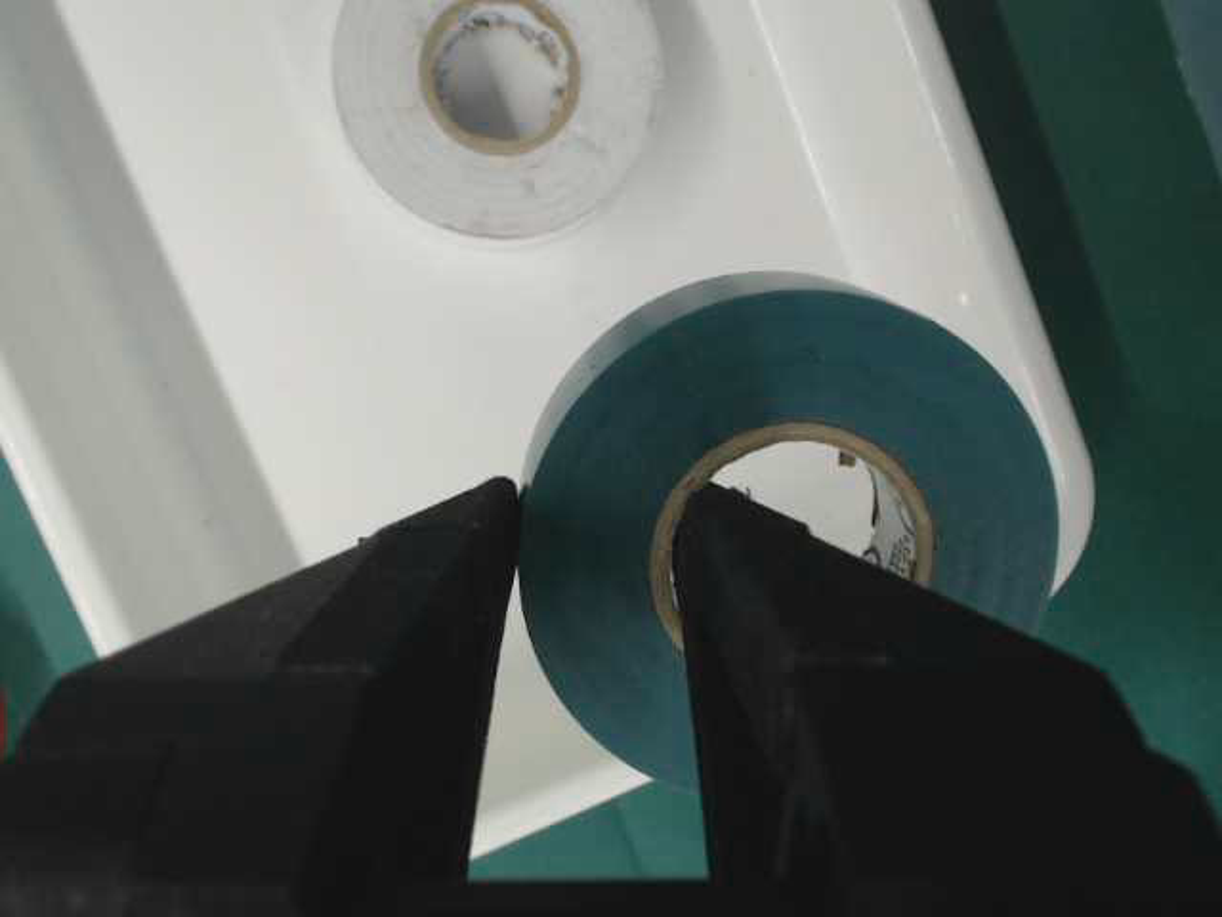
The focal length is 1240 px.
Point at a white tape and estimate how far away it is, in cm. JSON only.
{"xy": [499, 115], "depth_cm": 29.6}
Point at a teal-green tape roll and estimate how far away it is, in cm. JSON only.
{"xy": [732, 358], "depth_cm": 14.3}
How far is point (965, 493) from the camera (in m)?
0.146
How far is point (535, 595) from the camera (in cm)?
14.6
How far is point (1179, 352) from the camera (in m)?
0.328
